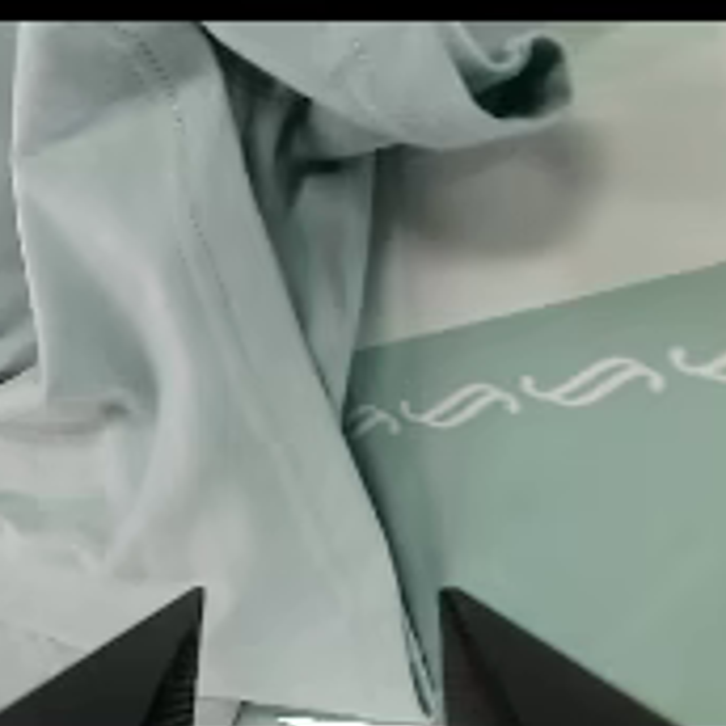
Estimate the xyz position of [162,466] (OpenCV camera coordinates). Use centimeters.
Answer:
(-6.5, 3.4, 31.1)

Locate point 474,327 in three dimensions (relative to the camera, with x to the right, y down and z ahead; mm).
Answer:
(26, -8, 230)

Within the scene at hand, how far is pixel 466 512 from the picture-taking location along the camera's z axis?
0.25m

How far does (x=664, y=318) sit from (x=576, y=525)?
0.180 feet

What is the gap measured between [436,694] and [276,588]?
0.06 metres

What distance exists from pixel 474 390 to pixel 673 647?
75 mm

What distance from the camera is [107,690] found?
137 millimetres

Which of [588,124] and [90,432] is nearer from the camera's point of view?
[588,124]

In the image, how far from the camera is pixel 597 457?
221 millimetres

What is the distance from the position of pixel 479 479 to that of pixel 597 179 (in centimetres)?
7.8

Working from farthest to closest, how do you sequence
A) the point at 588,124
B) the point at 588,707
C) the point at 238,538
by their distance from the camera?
the point at 238,538
the point at 588,124
the point at 588,707

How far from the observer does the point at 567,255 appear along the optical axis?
0.697 ft

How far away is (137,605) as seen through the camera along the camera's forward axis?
0.34 metres

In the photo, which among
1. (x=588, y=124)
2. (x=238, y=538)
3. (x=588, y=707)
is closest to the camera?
(x=588, y=707)

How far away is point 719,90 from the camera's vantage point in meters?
0.19

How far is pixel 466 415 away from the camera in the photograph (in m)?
0.24

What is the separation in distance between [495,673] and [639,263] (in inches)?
3.66

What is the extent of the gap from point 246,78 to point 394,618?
149 mm

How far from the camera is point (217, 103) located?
241 mm

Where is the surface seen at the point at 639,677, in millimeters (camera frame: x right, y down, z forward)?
(66, 75, 230)

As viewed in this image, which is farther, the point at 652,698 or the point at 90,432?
the point at 90,432

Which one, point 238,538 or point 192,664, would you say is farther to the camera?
point 238,538

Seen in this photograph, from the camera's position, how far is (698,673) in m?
0.22
